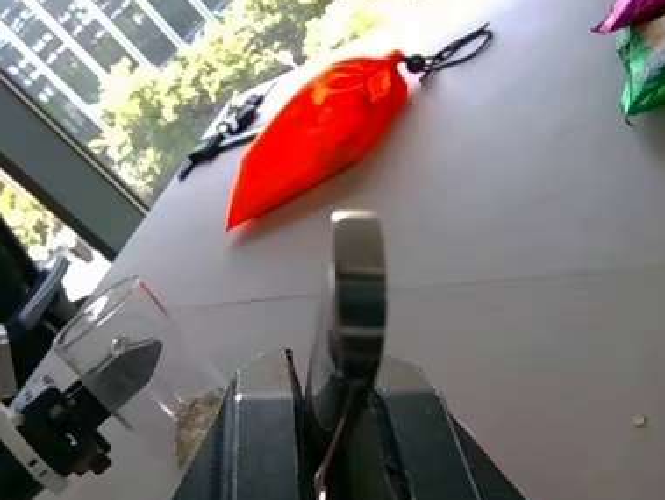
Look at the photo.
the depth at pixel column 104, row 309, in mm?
394 millimetres
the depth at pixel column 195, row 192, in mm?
846 millimetres
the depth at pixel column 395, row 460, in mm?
68 millimetres
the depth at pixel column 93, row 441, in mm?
405 millimetres
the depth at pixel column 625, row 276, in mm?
348 millimetres
